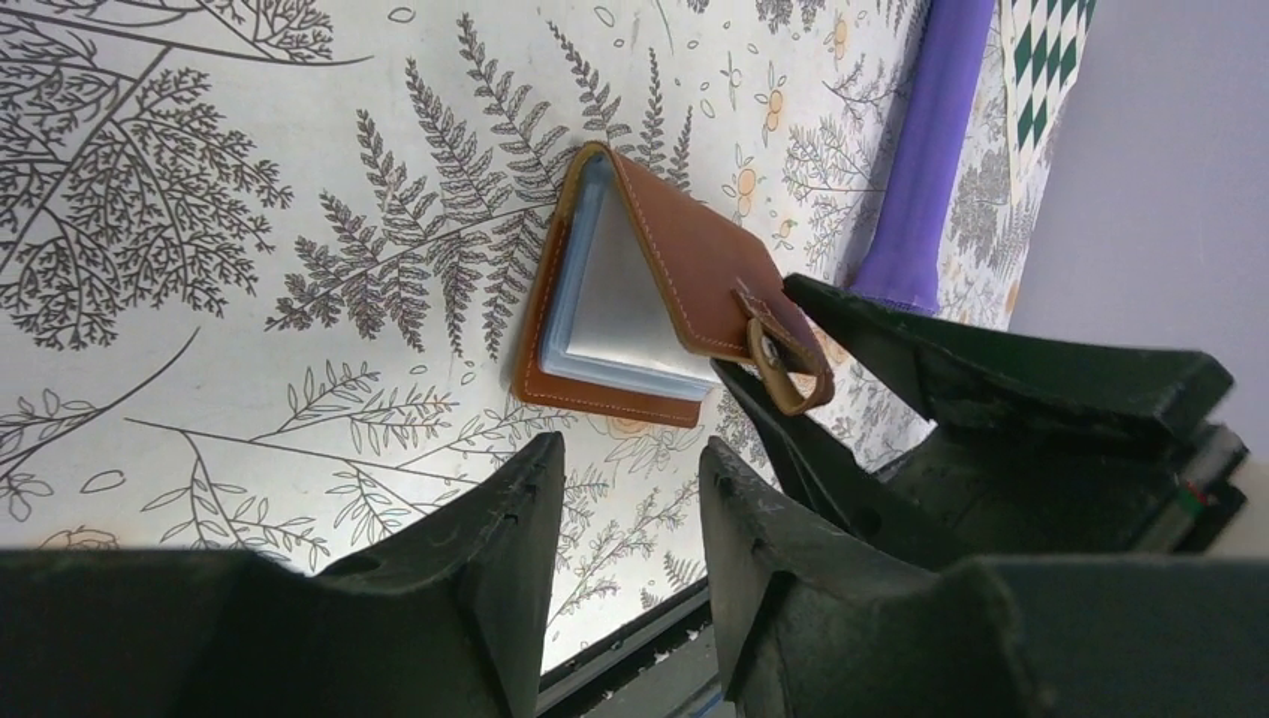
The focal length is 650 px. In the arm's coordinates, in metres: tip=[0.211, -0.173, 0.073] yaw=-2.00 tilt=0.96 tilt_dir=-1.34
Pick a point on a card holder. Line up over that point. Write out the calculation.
Card holder: pixel (738, 320)
Spot straight below the gripper: (466, 378)
Gap right in the picture ≈ 0.058 m
Gap up in the picture ≈ 0.017 m
Picture right, in the arm's axes = (cos(yaw), sin(yaw)) = (cos(-2.00), sin(-2.00)) = (-0.416, -0.909)
Picture up, in the arm's axes = (-sin(yaw), cos(yaw)) = (0.909, -0.416)
Move = gap right × picture right + gap up × picture up = 0.058 × (-0.416, -0.909) + 0.017 × (0.909, -0.416) = (-0.009, -0.060) m
Goal = tip + move = (0.211, -0.173) + (-0.009, -0.060) = (0.202, -0.233) m
Length of the move = √((-0.009)² + (-0.060)²) = 0.061 m
Lined up to begin with (within 0.02 m)? 0.061 ≥ 0.02, so no
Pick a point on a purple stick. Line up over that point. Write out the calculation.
Purple stick: pixel (897, 280)
Spot straight below the gripper: (466, 378)
Gap right in the picture ≈ 0.246 m
Gap up in the picture ≈ -0.005 m (measured in the arm's xy plane; from this camera angle, the point appears above the landing spot)
Picture right, in the arm's axes = (cos(yaw), sin(yaw)) = (cos(-2.00), sin(-2.00)) = (-0.416, -0.909)
Picture up, in the arm's axes = (-sin(yaw), cos(yaw)) = (0.909, -0.416)
Move = gap right × picture right + gap up × picture up = 0.246 × (-0.416, -0.909) + (-0.005) × (0.909, -0.416) = (-0.107, -0.222) m
Goal = tip + move = (0.211, -0.173) + (-0.107, -0.222) = (0.104, -0.395) m
Length of the move = √((-0.107)² + (-0.222)²) = 0.246 m
Lined up to begin with (within 0.02 m)? 0.246 ≥ 0.02, so no
